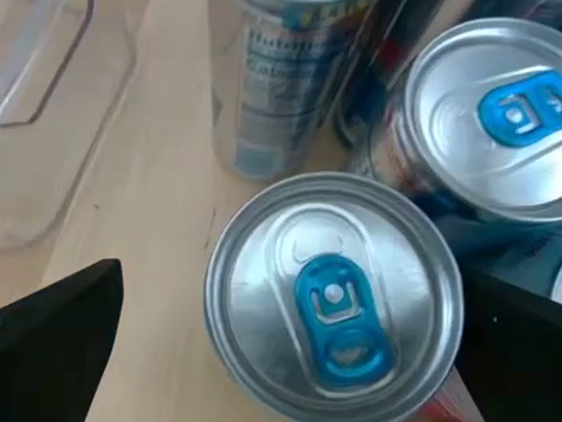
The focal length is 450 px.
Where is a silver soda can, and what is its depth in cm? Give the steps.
Location: (335, 288)
Edge pixels: (211, 260), (458, 342)
Apparent span = sqrt((458 - 211)**2 + (342 - 260)**2) = 260 px
Actual span ~ 5.0 cm
Distance from the camera = focal length * actual span / apparent span = 450 * 5.0 / 260 = 8.7 cm
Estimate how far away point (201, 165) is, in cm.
24.2
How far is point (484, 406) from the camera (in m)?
0.086
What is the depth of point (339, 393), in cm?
8.4
